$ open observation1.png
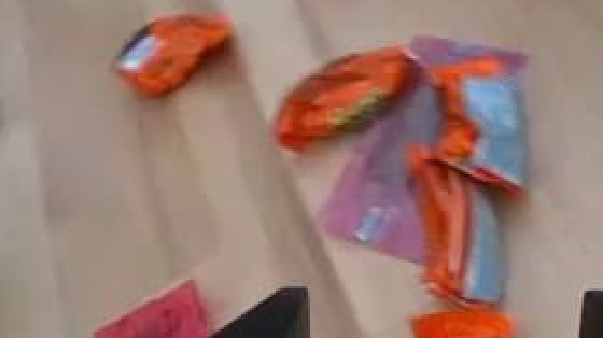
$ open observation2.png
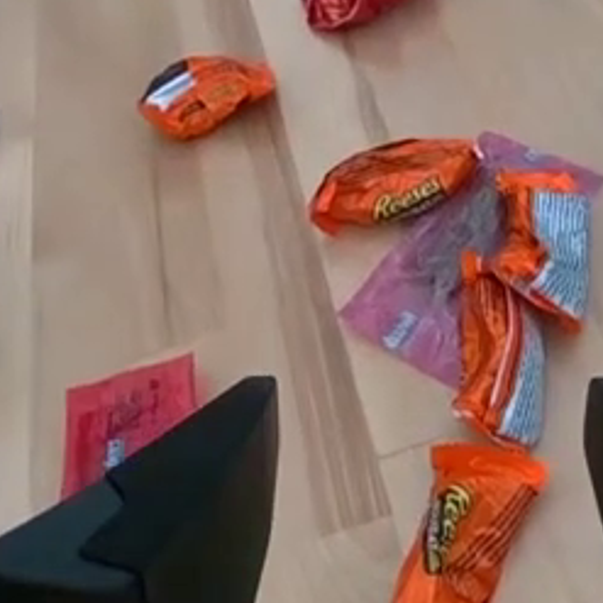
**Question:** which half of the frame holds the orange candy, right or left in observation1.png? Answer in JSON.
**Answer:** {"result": "left"}

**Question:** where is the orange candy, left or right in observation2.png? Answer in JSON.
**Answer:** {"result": "left"}

